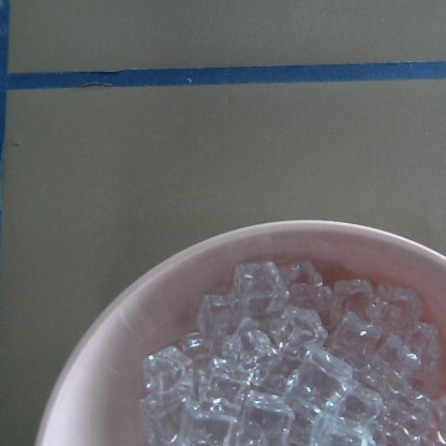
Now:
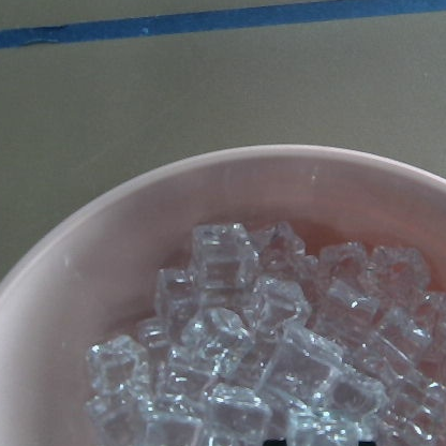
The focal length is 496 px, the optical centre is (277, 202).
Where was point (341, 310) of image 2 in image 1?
[352, 336]
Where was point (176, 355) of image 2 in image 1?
[218, 366]
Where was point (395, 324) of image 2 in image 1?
[393, 349]
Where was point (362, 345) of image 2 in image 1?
[367, 365]
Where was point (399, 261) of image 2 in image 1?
[399, 298]
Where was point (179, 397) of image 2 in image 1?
[218, 399]
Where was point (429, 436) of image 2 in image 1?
[415, 437]
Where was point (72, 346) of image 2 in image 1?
[135, 357]
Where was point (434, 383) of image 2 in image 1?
[421, 395]
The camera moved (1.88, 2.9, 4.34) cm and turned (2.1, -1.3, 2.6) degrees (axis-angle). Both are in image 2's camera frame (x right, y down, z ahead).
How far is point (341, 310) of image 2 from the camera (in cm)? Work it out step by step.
Same point in image 1: (352, 336)
Lens distortion: small
Corrected for the turn = (352, 336) rotated by (-2.1, 1.3, -2.6) degrees = (371, 352)
Disparity in y = 352 - 310 = 42 px
Pixels from centre = 352 - 202 = 150 px
Depth = (focal length × move down - pixels from centre × move ahead) / disparity = (496 × 2.9 - 150 × 4.34) / 42 = (1438.4 - 651) / 42 = 787.4 / 42 = 18.7 cm
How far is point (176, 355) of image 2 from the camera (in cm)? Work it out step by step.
Same point in image 1: (218, 366)
Lens distortion: small
Corrected for the turn = (218, 366) rotated by (-2.1, 1.3, -2.6) degrees = (237, 388)
Disparity in x = 237 - 176 = 61 px
Pixels from centre = 237 - 277 = -40 px
Depth = (focal length × move right - pixels from centre × move ahead) / disparity = (496 × 1.88 - (-40) × 4.34) / 61 = (932.48 - (-173.6)) / 61 = 1106.08 / 61 = 18.1 cm
